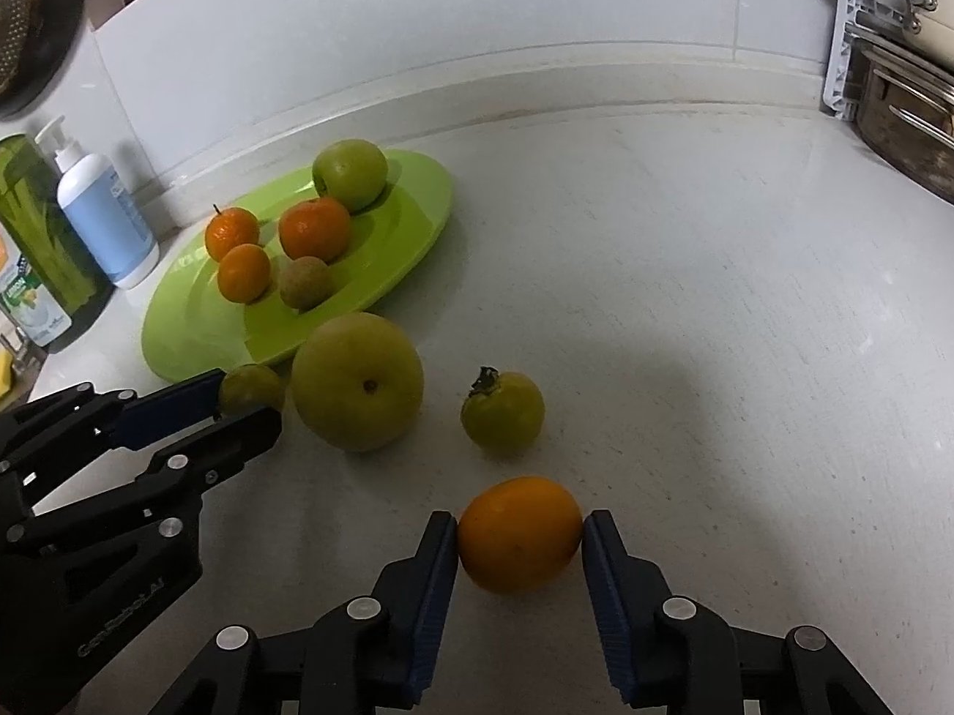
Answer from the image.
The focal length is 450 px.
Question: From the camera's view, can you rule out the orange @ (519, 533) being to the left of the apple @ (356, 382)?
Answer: Yes.

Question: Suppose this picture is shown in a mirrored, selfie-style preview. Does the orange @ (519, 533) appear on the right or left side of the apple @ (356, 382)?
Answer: Left.

